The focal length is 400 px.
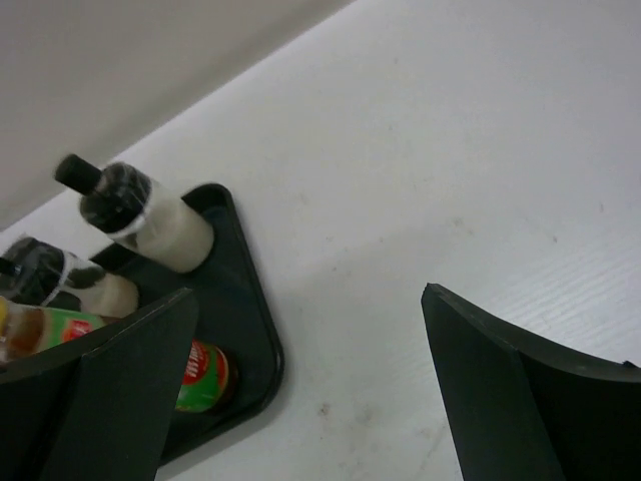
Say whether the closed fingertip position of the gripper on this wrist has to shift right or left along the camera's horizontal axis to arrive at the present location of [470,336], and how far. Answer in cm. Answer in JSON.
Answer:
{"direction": "right", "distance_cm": 4.3}

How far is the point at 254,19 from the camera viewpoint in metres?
0.493

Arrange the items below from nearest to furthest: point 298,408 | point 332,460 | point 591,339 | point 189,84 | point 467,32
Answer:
point 591,339, point 332,460, point 298,408, point 467,32, point 189,84

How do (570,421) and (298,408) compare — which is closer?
(570,421)

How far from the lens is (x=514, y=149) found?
1.022 ft

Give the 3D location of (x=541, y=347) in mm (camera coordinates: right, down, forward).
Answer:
(48, 22, 85)

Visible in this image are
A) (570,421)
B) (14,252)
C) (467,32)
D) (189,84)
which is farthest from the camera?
(189,84)

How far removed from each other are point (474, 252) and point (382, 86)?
20.7 centimetres

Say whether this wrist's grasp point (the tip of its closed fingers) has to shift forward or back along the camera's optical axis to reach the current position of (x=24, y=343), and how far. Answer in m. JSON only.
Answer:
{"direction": "forward", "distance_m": 0.038}

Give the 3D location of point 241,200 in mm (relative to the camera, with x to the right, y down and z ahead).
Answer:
(-83, -45, 410)

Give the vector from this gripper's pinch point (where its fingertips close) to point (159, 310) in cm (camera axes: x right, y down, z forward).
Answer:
(-4.4, 0.0, -3.2)

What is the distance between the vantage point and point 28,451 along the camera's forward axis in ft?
0.214

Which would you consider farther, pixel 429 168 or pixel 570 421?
pixel 429 168

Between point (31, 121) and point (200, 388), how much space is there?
1.468ft

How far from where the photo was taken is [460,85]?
0.361 m

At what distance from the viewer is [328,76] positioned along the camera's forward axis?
0.444 m

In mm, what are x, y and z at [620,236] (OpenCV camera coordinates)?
(195, -5, 255)

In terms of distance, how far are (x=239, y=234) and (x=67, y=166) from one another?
0.143 meters

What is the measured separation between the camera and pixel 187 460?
0.308 meters

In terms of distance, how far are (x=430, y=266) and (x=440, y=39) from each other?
24.9cm

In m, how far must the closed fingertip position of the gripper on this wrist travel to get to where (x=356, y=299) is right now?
0.167

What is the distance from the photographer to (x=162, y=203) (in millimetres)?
339

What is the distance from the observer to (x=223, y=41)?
502 mm

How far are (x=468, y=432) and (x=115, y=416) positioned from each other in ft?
0.290

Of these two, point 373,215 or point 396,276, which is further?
point 373,215

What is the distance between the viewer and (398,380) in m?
0.271

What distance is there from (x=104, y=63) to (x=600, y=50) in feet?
1.714
